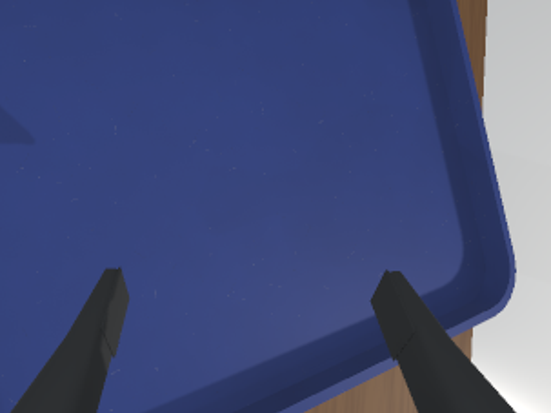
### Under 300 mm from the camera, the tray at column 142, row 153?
Yep

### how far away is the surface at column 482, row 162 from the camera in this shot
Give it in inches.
9.5

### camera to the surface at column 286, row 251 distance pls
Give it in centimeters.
18.0

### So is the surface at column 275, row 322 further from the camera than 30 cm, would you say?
Nope

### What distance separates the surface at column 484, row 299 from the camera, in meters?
0.240

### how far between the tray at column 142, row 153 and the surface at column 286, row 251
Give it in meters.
0.087

